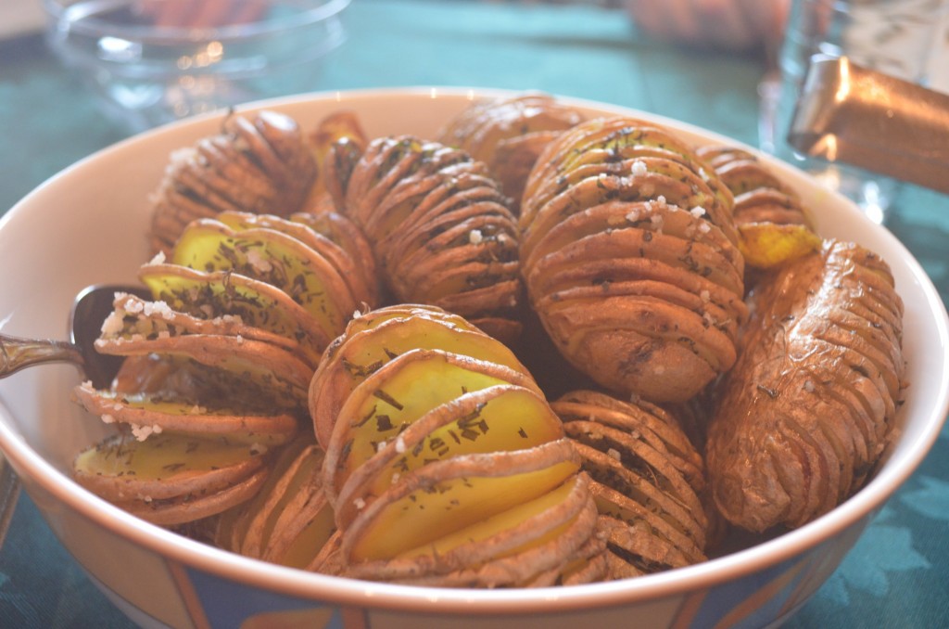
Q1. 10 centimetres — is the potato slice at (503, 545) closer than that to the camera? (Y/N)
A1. N

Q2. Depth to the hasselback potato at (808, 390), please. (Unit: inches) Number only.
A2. 11.9

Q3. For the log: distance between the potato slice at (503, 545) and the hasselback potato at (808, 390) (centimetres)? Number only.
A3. 9.8

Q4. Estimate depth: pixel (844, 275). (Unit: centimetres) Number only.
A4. 33.2

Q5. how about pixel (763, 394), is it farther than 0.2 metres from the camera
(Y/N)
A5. Y

